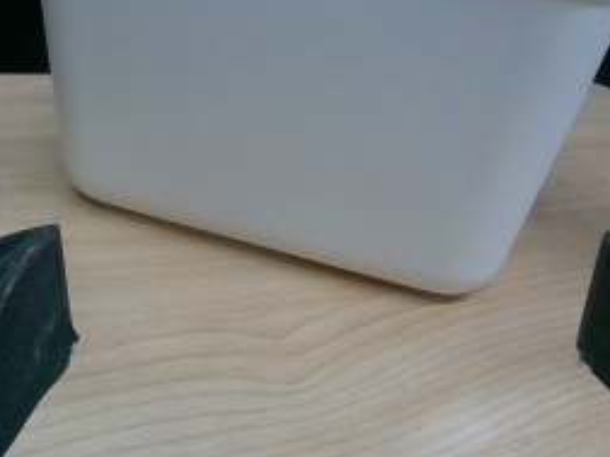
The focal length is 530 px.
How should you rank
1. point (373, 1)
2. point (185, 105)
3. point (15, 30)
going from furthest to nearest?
point (15, 30), point (185, 105), point (373, 1)

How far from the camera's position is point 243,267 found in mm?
267

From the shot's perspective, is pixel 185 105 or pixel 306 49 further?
pixel 185 105

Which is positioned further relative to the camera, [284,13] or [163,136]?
[163,136]

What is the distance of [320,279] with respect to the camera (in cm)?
26.8

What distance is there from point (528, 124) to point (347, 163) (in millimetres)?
75

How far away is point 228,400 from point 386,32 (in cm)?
15.3

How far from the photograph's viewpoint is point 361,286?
269 millimetres

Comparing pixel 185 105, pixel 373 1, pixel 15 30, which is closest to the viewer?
pixel 373 1

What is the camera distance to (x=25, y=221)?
27.0 cm

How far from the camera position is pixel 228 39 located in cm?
22.0

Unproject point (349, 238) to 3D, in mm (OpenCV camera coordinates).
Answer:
(21, 5, 257)

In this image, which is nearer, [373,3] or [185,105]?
[373,3]

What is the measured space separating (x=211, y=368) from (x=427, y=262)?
0.114 m

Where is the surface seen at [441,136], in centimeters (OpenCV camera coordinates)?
(5.7, -3.8, 22.3)

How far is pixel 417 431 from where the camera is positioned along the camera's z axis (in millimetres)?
198

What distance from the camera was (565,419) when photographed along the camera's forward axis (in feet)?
0.705

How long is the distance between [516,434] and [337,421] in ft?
0.229

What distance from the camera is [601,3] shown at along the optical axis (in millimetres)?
194

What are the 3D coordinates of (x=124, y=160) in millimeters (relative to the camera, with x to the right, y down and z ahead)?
(-92, -34, 262)

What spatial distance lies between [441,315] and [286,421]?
4.04 inches

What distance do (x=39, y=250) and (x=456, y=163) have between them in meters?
0.185

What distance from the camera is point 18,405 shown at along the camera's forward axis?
72 mm
